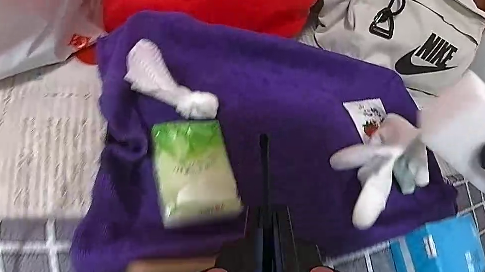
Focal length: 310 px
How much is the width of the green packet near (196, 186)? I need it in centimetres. 5.3 centimetres
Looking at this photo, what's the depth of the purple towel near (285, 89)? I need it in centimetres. 31.9 centimetres
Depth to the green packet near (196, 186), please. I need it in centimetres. 19.9 centimetres
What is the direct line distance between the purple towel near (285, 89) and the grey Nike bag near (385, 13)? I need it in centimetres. 16.3 centimetres
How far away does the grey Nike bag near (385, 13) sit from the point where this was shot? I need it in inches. 13.1 inches
